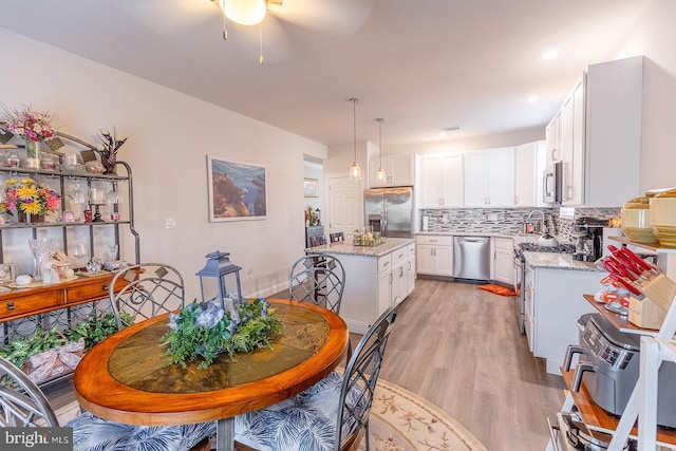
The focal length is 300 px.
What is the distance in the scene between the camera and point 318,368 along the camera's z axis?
45.4 inches

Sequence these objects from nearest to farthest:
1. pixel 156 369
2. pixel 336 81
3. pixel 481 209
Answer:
pixel 156 369 → pixel 336 81 → pixel 481 209

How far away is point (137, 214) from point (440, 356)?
125 inches

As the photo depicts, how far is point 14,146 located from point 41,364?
151 centimetres

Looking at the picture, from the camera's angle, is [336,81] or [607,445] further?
[336,81]

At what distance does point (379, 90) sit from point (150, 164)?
2.56 metres

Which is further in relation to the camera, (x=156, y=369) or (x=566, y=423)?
(x=566, y=423)

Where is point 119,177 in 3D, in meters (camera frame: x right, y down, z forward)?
(-1.90, -0.41, 2.63)

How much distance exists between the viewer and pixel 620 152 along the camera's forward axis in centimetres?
209

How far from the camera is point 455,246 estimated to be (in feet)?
17.5

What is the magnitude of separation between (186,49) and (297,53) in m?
0.90

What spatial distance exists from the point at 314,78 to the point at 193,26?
1.29 m

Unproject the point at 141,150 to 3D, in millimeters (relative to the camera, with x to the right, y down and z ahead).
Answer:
(-1978, -753, 3035)

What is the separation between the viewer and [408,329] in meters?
3.32

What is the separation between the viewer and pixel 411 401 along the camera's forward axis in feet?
6.81

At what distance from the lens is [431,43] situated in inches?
95.3

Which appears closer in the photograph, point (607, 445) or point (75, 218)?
point (607, 445)

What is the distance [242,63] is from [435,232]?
165 inches

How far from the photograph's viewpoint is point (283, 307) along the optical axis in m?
1.85

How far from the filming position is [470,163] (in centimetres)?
541

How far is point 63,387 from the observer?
232 cm

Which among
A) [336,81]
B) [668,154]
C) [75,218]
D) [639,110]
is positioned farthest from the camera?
[336,81]

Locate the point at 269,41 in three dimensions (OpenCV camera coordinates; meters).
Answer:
(-0.49, -1.31, 2.16)
